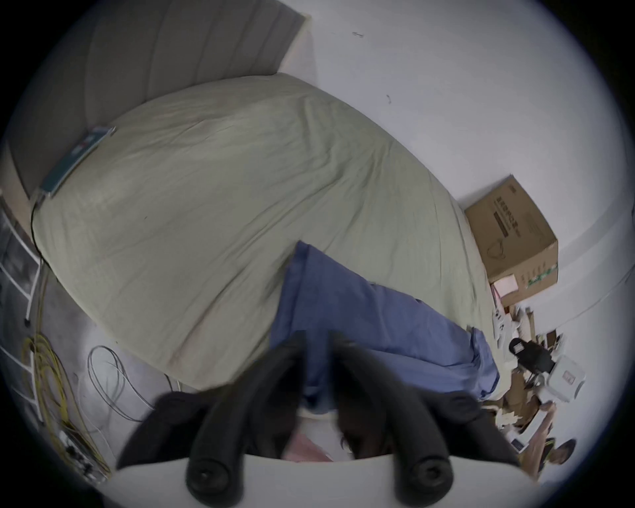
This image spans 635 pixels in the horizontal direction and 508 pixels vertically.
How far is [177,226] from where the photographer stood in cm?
16.0

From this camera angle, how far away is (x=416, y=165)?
0.811 m

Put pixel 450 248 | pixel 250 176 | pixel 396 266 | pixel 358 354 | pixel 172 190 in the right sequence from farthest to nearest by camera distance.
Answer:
pixel 450 248 → pixel 396 266 → pixel 250 176 → pixel 172 190 → pixel 358 354

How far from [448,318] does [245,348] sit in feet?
1.341

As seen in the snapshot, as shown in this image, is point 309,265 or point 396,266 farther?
point 396,266

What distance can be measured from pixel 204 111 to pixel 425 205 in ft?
2.194

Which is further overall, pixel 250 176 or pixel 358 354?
pixel 250 176

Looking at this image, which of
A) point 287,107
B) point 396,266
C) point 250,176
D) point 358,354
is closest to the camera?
point 358,354

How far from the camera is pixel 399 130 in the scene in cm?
85.7

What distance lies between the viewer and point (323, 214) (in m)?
0.275

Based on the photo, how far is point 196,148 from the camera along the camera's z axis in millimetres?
215

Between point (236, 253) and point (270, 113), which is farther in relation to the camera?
point (270, 113)

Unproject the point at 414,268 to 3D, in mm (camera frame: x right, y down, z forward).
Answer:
(191, 26, 341)

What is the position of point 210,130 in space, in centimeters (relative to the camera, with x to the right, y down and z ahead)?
(-18.4, -21.4, 24.5)

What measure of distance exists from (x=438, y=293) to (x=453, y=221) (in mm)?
550

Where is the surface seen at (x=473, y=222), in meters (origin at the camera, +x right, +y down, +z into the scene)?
(1.076, -0.221, 1.000)

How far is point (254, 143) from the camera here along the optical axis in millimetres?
279

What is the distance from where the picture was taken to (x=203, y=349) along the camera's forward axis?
0.419 feet

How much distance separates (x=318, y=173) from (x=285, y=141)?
0.100 m

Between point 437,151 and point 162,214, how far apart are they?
4.215 feet

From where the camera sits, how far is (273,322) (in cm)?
16.9

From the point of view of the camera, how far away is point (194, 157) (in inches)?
8.13

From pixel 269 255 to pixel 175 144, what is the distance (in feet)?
0.771
